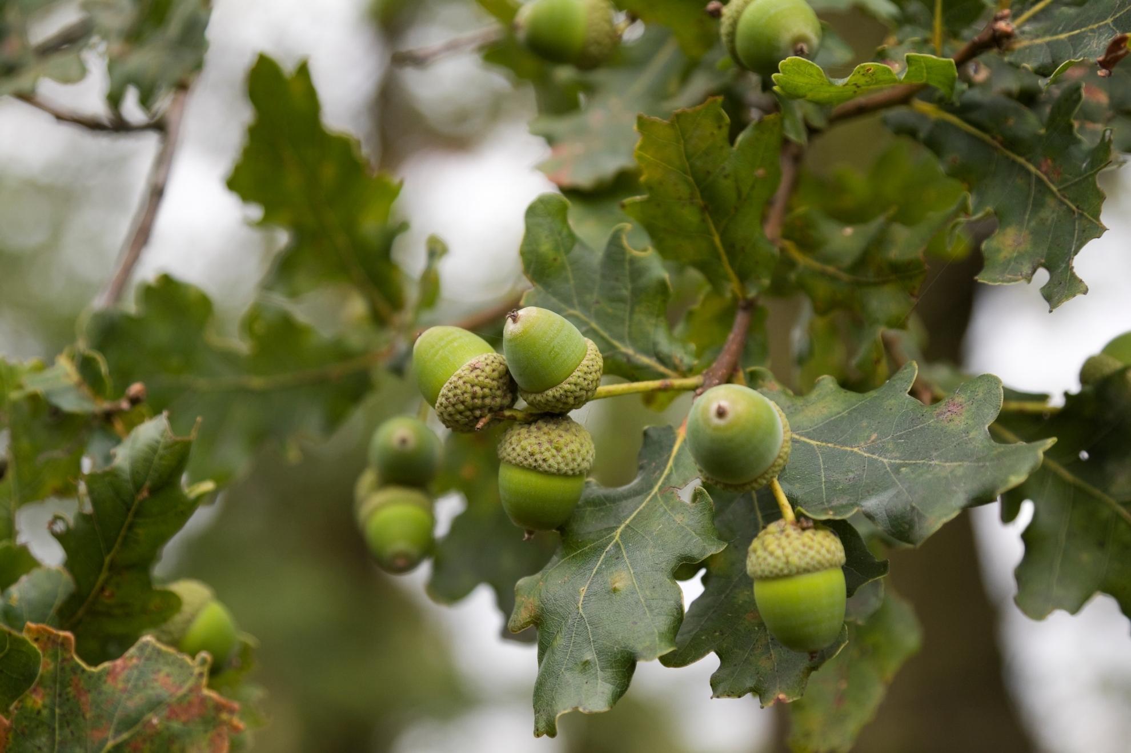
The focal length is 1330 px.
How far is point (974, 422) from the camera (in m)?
0.268
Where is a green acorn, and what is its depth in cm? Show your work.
Position in the image: (798, 584)
Edge pixels: (784, 520), (814, 650)
Span in pixels = √((814 − 784)² + (650 − 520)²) = 133 px
Real span ≈ 2.6 cm
Distance from the camera = focal length × real span ÷ span in pixels = 1330 × 2.6 ÷ 133 = 26.0 cm
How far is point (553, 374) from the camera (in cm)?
27.5
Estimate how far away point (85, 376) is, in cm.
37.8
